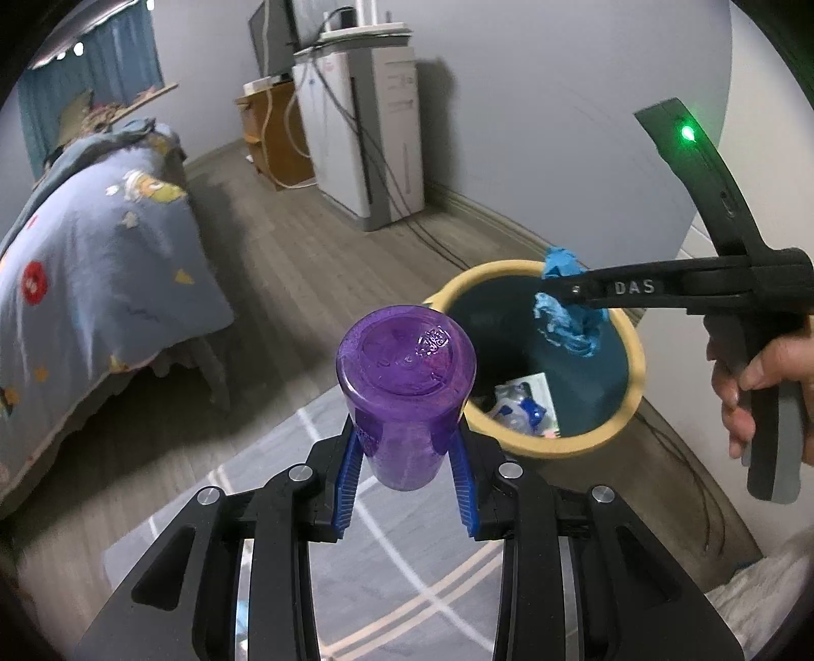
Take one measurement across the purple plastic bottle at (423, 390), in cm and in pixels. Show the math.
True size ≈ 3.5 cm
Opposite edges: (350, 415), (475, 373)
Size in the image = √((475 - 350)² + (415 - 373)²) = 132 px
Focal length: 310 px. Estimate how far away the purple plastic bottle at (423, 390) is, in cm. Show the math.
Distance from the camera = focal length × true size / size in the image = 310 × 3.5 / 132 = 8.2 cm
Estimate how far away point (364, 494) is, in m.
0.263
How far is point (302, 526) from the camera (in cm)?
6.5
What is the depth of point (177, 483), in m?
0.468
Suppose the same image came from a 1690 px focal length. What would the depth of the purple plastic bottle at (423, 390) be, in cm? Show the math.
Distance from the camera = focal length × true size / size in the image = 1690 × 3.5 / 132 = 44.8 cm
